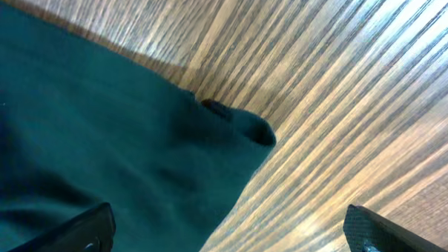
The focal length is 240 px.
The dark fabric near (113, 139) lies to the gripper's left.
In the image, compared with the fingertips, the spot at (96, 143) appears higher.
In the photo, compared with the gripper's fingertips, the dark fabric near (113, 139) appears higher.
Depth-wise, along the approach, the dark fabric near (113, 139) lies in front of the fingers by 3.6 centimeters.
